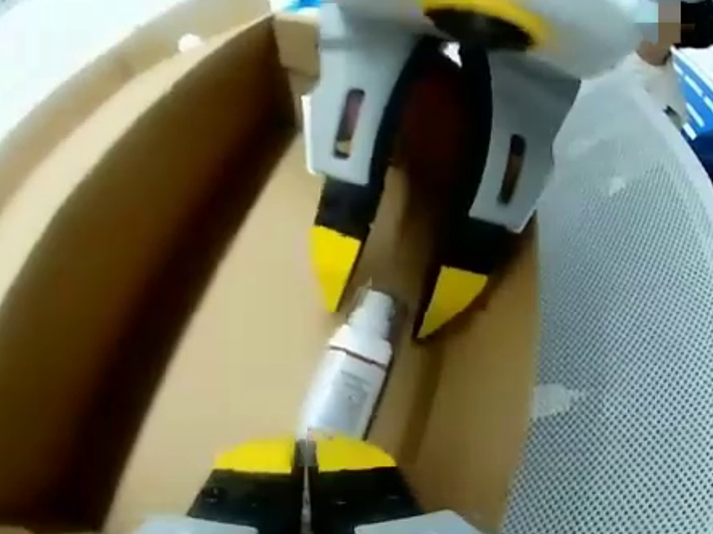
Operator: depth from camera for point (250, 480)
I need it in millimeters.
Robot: 72
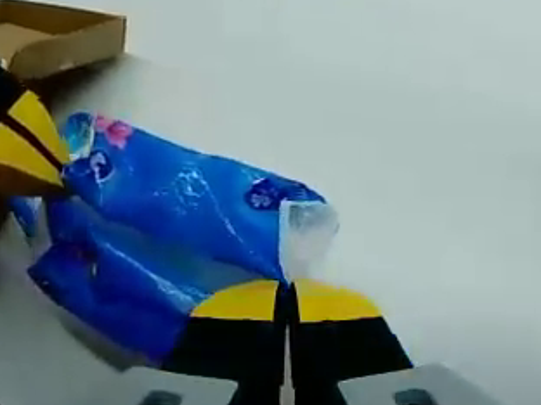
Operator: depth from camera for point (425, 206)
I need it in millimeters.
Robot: 256
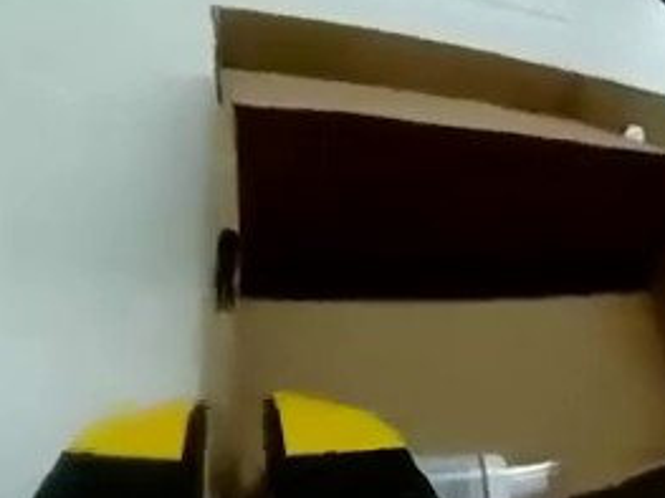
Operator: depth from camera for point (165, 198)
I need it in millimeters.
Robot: 273
